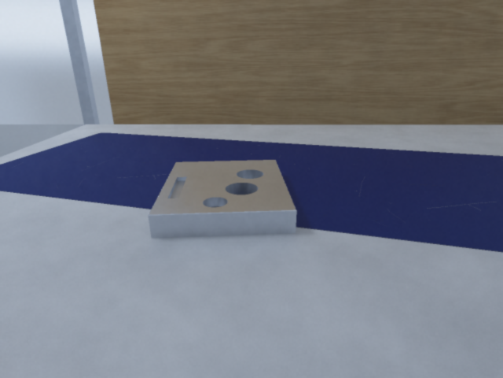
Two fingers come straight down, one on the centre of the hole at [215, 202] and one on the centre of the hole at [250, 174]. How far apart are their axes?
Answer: 0.071 m
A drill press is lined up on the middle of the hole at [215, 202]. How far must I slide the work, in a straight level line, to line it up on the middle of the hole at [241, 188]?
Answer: 0.035 m
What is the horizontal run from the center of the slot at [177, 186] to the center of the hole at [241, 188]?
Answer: 0.057 m
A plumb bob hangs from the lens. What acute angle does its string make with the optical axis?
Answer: 68 deg
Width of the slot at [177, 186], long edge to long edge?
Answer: 0.009 m
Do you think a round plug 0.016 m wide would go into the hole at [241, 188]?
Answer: yes
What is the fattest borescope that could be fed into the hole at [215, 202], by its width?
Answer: 0.020 m
